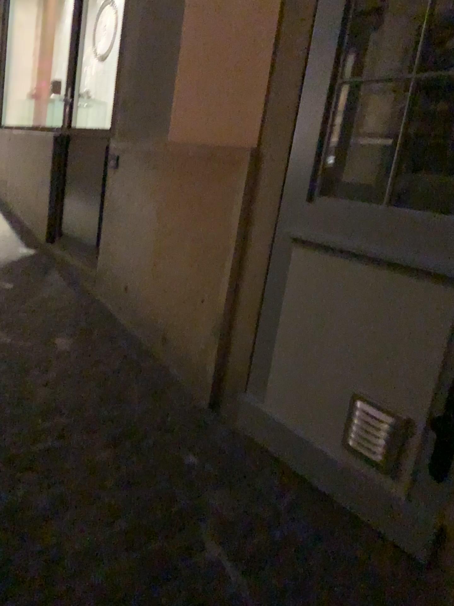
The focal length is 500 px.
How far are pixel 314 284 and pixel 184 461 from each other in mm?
806

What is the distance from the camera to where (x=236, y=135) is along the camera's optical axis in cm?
203

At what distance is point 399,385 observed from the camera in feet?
4.83

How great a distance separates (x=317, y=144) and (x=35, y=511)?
1.49 m

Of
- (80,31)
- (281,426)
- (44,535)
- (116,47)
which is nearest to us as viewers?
(44,535)

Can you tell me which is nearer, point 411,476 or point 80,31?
point 411,476

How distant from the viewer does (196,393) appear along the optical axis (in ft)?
7.34

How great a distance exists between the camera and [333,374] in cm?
167

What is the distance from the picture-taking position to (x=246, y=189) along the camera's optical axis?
6.51 ft

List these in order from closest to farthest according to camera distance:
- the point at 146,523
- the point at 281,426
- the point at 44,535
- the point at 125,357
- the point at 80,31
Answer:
the point at 44,535 < the point at 146,523 < the point at 281,426 < the point at 125,357 < the point at 80,31

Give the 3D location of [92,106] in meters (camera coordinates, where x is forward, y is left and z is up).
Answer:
(3.51, 0.94, 1.32)

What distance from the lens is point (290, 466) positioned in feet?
5.97

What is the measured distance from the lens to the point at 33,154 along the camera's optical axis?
4027 mm

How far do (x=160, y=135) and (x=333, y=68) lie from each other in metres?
1.06

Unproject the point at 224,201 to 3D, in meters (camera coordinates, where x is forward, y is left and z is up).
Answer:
(2.07, 0.01, 0.39)

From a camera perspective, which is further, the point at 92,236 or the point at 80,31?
the point at 80,31

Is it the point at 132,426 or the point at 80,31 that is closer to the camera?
the point at 132,426

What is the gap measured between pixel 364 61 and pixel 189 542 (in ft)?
5.34

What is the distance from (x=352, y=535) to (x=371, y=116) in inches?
53.4

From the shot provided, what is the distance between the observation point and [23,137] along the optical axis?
411 cm

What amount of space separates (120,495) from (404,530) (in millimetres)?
879

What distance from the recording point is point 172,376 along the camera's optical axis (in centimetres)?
240

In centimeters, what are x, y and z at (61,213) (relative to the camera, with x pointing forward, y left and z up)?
(373, 122, 62)
